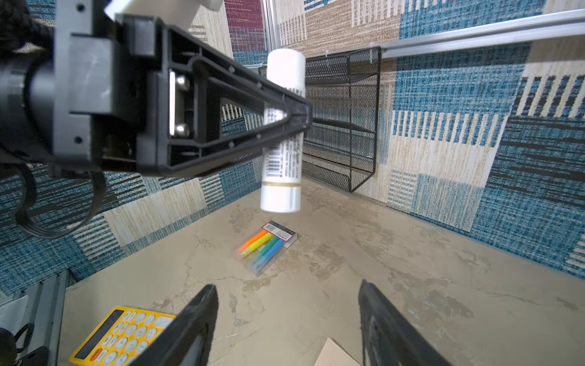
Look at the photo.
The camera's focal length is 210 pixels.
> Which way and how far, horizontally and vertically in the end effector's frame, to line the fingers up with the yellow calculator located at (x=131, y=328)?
27.1 centimetres left / 28.6 centimetres down.
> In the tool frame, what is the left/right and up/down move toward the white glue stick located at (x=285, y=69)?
0.1 centimetres left / 8.8 centimetres up.
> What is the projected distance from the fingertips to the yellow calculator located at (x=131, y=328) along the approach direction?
About 15.1 centimetres.
